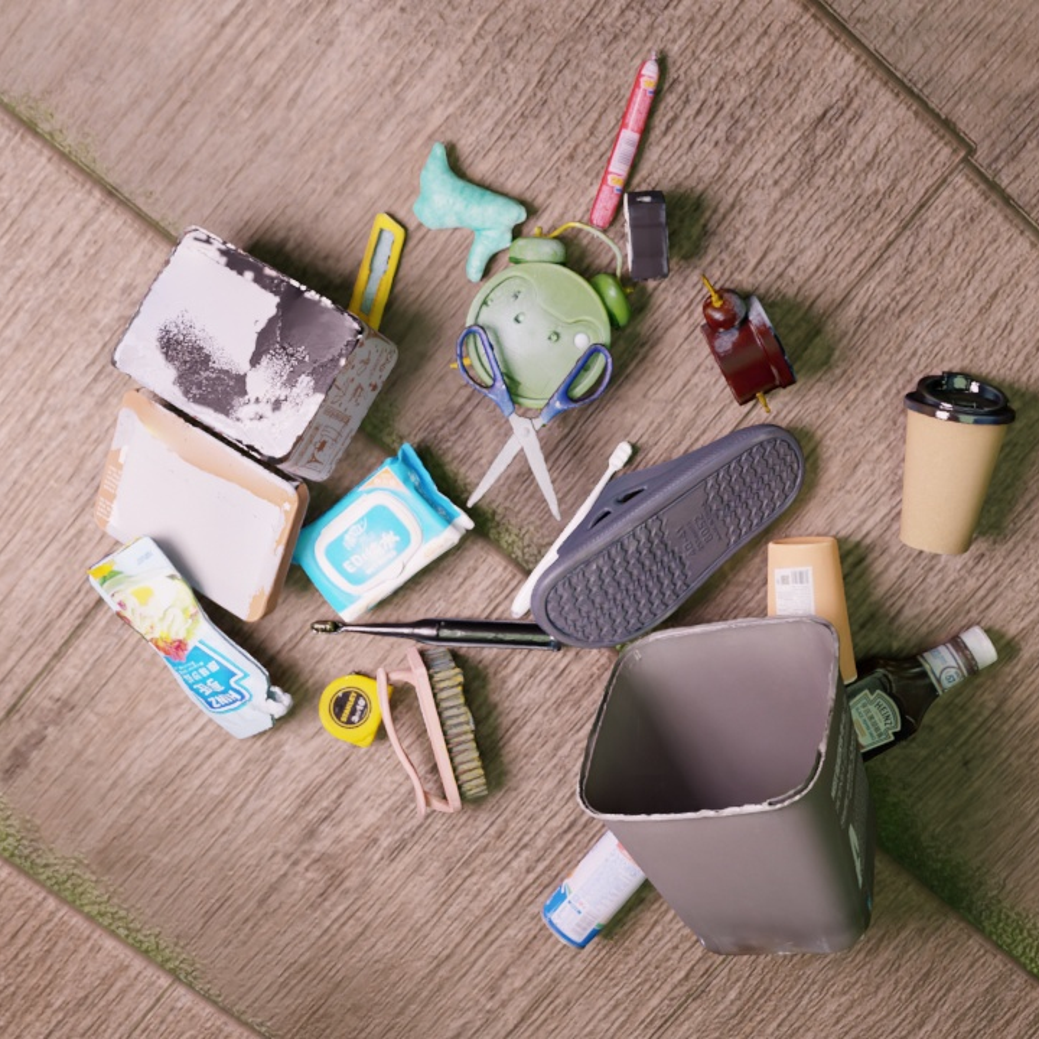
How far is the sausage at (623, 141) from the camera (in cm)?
107.7
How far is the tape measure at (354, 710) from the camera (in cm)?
113.6
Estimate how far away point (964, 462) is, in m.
1.075
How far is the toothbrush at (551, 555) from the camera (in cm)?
113.2
